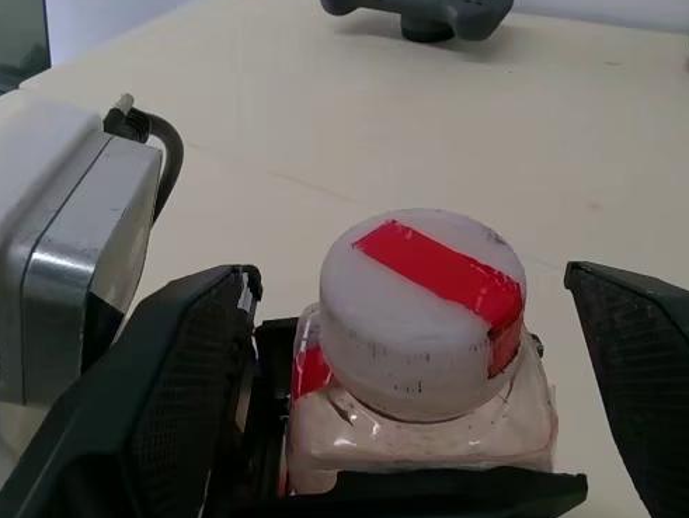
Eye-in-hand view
camera-to-spot at pixel x=126, y=178 distance	10.4 cm.
true distance the spot at pixel x=7, y=412 to the bottle at x=420, y=358	7.5 cm.
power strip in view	False.
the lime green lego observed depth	Not in frame.
